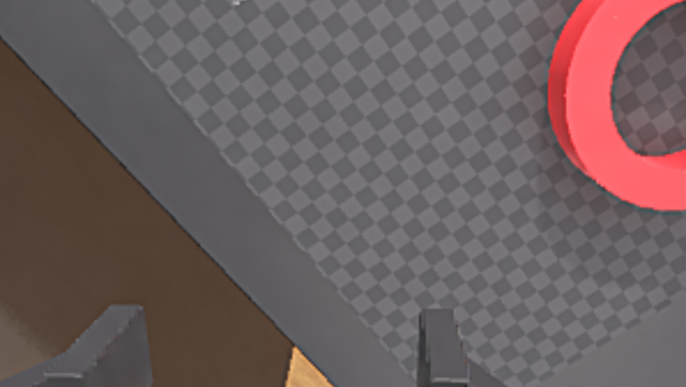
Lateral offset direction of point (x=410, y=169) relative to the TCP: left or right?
Right
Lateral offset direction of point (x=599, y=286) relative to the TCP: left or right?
Right
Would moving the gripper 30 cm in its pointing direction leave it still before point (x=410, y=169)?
No
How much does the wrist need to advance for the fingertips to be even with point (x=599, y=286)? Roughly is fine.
0.13 m
